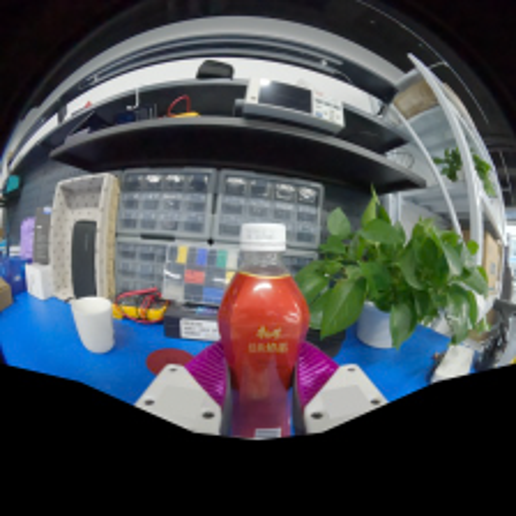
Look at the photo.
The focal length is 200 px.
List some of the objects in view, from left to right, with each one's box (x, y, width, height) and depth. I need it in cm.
1. clear plastic drawer cabinet: [115, 237, 53, 58], 47.6 cm
2. clear plastic drawer cabinet: [117, 168, 100, 72], 46.0 cm
3. red round coaster: [145, 348, 48, 27], 27.5 cm
4. black box: [164, 302, 55, 39], 36.6 cm
5. clear plastic drawer cabinet: [212, 170, 113, 79], 48.8 cm

